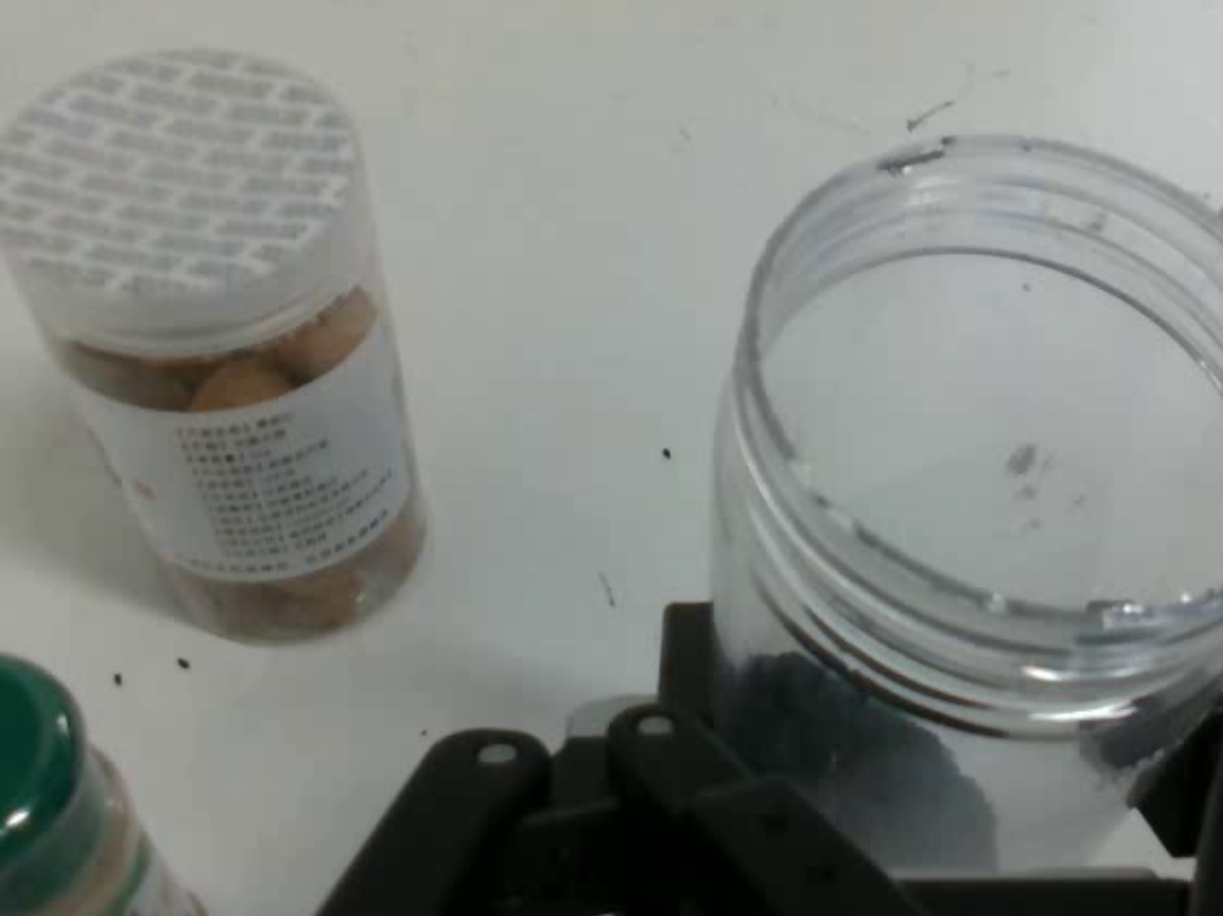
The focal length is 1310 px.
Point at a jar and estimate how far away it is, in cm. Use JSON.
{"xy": [190, 246], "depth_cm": 22.3}
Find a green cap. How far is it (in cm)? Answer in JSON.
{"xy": [51, 790], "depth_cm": 18.6}
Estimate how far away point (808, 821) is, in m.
0.116
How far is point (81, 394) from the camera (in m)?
0.244
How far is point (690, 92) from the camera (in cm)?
44.0
